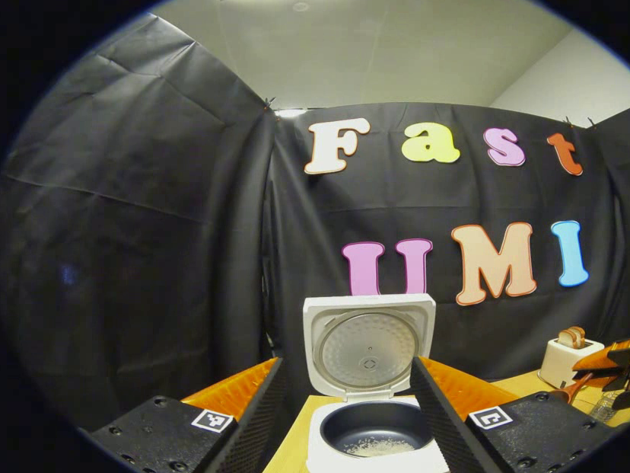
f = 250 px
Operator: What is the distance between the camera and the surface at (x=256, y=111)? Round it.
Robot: Looks like 90 cm.
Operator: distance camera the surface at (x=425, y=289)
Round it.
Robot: I'd estimate 71 cm.
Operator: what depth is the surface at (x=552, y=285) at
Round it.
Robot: It's about 54 cm away.
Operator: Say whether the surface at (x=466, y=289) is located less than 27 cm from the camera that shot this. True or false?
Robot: false
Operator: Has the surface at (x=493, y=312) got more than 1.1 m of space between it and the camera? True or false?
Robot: false
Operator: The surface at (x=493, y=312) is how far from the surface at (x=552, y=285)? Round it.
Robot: I'd say 28 cm.
